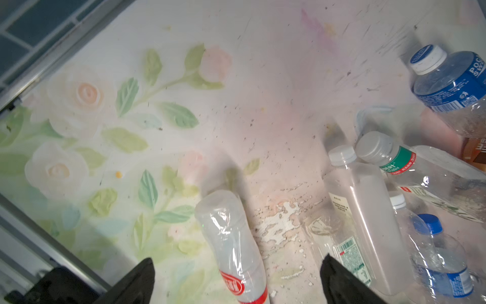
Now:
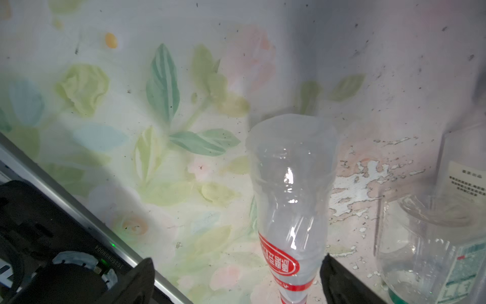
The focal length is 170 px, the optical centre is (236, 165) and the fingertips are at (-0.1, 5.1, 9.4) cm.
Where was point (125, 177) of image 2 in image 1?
[127, 249]
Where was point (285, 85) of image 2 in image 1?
[216, 173]
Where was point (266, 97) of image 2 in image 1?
[207, 182]
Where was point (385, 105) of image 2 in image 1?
[278, 169]
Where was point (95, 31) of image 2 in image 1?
[110, 172]
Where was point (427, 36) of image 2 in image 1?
[284, 133]
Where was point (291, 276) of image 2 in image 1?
[243, 293]
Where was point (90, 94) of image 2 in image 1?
[106, 203]
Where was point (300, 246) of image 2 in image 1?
[238, 267]
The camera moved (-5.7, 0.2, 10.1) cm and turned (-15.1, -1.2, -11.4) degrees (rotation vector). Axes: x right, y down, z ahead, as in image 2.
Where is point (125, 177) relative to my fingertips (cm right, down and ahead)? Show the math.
In image 1: (127, 249)
Lens distortion: small
With the camera's turn undone = (127, 249) rotated by (15.1, 1.2, 11.4) degrees = (130, 178)
Shift in x = 130 - 125 = 5 px, too small to triangulate
Depth by eye ≈ 15.1 cm
Right of the camera = (x - centre x) * depth / focal length = (125 - 236) * 15.1 / 170 = -9.9 cm
Down from the camera = (y - centre y) * depth / focal length = (177 - 165) * 15.1 / 170 = 1.1 cm
Offset = (right, down, depth) - fingertips = (-9.9, 1.1, 15.1) - (-0.1, 5.1, 9.4) = (-9.8, -4.0, 5.7) cm
Would the fingertips close on that exact spot? no
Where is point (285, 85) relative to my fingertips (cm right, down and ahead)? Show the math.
In image 1: (216, 173)
Lens distortion: small
With the camera's turn undone = (216, 173) rotated by (15.1, 1.2, 11.4) degrees = (222, 124)
Shift in x = 222 - 285 = -63 px
Pixels from centre = 222 - 236 = -14 px
Depth = (focal length * move right - pixels from centre * move ahead) / shift = (170 * (-5.7) - (-14) * 10.1) / (-63) = (-969 - (-141.4)) / (-63) = -827.6 / (-63) = 13.1 cm
Right of the camera ≈ 3.7 cm
Down from the camera ≈ -5.8 cm
Offset = (right, down, depth) - fingertips = (3.7, -5.8, 13.1) - (-0.1, 5.1, 9.4) = (3.8, -10.9, 3.7) cm
Would the fingertips close on that exact spot? no
